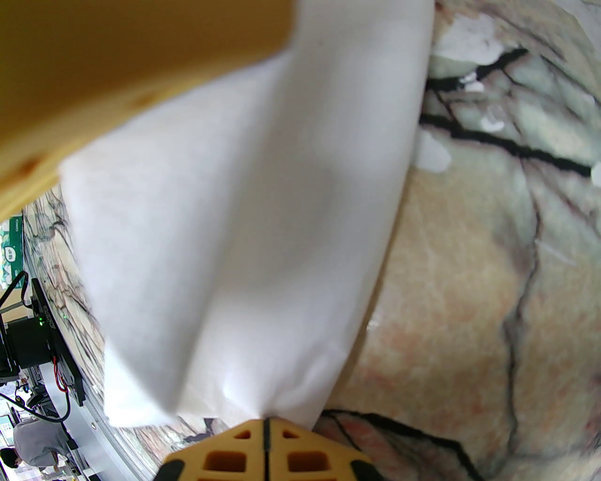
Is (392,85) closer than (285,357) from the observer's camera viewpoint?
Yes

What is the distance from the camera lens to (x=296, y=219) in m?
0.07

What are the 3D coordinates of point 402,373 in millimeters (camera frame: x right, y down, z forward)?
(33, 32, 68)

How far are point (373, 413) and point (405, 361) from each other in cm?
2.0

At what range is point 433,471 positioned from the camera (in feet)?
0.20

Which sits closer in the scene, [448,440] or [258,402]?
[448,440]

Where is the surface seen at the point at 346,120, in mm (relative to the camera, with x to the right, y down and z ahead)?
(16, -25, 61)

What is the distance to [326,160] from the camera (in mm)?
64

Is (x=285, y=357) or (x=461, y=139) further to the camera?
(x=285, y=357)

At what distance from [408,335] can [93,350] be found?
9.43 inches

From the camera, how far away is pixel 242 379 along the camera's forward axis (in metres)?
0.09

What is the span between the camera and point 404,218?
0.208 feet

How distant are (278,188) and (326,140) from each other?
0.01 m

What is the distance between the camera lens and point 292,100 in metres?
0.06

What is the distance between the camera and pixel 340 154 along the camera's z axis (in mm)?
63

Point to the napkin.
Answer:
(244, 211)

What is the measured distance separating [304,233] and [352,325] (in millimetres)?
24

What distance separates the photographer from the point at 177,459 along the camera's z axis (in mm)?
58
